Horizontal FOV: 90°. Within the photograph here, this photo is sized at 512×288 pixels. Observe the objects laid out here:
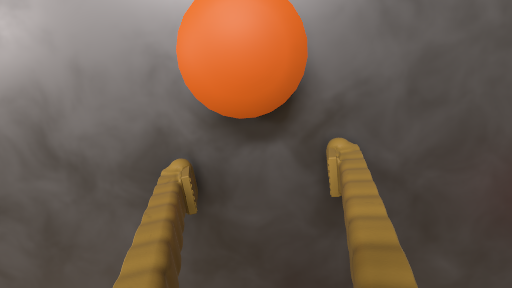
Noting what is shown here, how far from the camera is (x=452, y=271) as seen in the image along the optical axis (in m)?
0.260

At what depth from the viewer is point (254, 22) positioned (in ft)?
0.525

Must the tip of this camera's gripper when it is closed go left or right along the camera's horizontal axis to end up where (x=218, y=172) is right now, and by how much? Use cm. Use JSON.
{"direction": "left", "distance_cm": 3.9}

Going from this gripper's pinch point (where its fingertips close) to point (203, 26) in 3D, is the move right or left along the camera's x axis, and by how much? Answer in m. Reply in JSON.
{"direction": "left", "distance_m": 0.037}

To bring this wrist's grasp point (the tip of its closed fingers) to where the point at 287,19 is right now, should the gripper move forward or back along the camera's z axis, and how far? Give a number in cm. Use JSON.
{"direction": "back", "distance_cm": 6.9}

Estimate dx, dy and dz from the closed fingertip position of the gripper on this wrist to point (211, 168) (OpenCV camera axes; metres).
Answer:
(-0.046, -0.001, 0.004)

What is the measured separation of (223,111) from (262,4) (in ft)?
0.239

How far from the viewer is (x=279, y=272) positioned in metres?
0.263

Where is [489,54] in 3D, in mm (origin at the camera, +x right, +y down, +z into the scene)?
(192, -74, 209)

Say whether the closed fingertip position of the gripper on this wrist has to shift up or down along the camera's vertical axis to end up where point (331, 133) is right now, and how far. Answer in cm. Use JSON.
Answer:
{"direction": "up", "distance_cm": 3.3}

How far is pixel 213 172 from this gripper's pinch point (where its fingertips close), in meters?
0.044

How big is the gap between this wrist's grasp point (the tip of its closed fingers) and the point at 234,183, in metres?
0.029

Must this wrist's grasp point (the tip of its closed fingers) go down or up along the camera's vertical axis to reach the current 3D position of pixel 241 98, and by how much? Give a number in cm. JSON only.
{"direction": "up", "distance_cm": 5.4}

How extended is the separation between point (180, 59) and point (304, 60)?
8.5 cm

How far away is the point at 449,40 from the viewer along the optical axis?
20.7cm

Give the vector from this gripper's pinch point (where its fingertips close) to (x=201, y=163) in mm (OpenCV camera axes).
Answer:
(-55, -6, 3)

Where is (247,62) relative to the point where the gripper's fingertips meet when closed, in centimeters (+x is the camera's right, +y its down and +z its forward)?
(-1.0, -7.7, -6.7)

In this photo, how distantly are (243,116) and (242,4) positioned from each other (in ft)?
0.234

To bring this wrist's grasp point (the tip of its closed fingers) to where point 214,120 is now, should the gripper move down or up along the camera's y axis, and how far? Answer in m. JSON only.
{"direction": "up", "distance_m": 0.045}

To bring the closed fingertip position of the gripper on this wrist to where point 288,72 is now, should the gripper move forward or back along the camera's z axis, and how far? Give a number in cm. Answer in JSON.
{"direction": "back", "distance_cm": 6.3}
